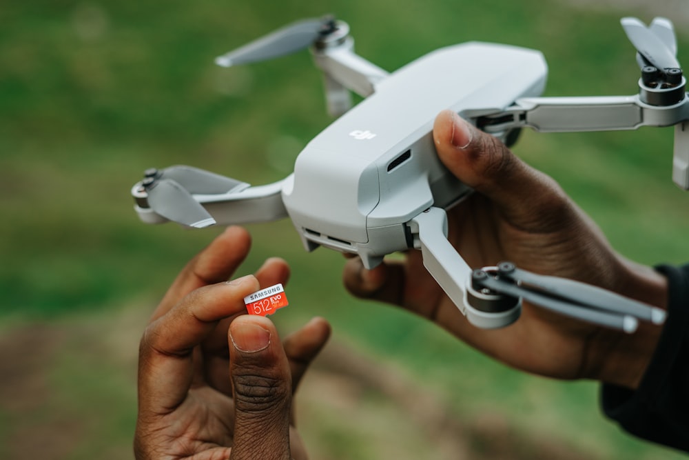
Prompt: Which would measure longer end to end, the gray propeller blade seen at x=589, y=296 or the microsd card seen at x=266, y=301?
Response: The gray propeller blade

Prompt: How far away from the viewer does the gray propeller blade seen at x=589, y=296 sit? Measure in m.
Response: 0.362 m

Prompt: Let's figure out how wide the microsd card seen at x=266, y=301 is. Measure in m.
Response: 0.009 m

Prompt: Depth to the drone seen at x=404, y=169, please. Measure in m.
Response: 0.414 m

